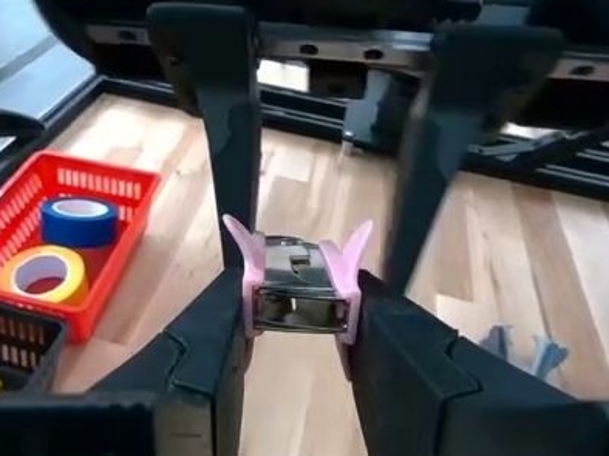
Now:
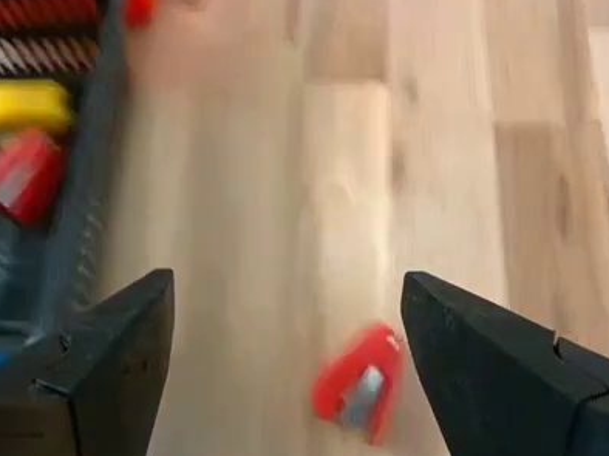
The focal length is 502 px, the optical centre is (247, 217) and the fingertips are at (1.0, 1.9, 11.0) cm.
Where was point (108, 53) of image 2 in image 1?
[49, 358]
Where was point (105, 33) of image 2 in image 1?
[50, 350]
